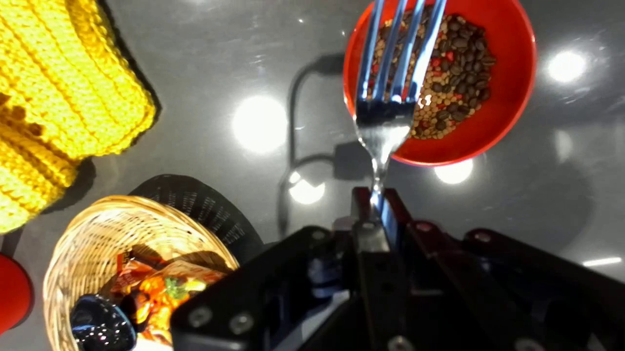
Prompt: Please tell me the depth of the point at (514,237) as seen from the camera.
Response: 34.2 cm

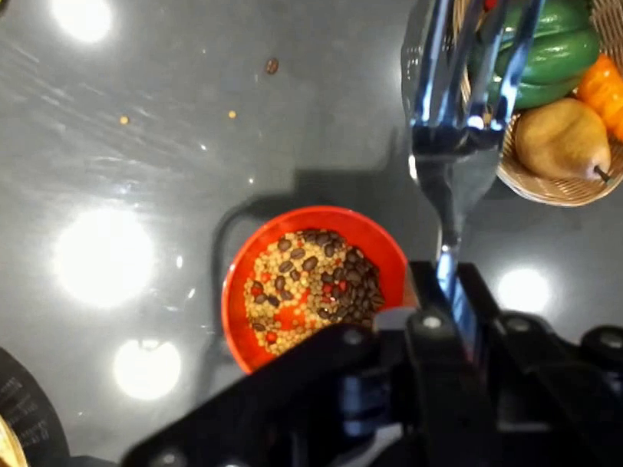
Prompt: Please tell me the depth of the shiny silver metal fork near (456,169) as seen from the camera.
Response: 15.3 cm

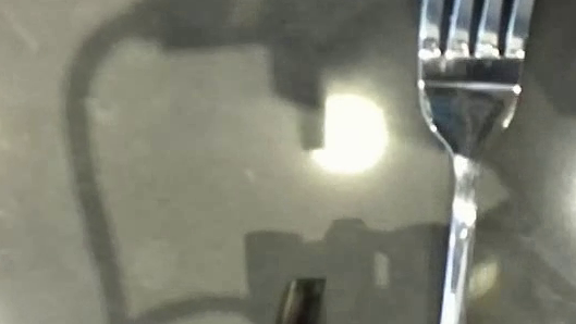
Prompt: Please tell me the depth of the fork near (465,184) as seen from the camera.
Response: 20.6 cm

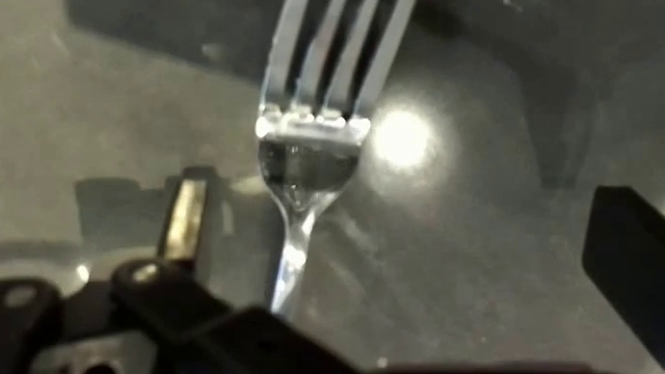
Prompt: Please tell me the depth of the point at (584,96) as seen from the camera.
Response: 16.7 cm

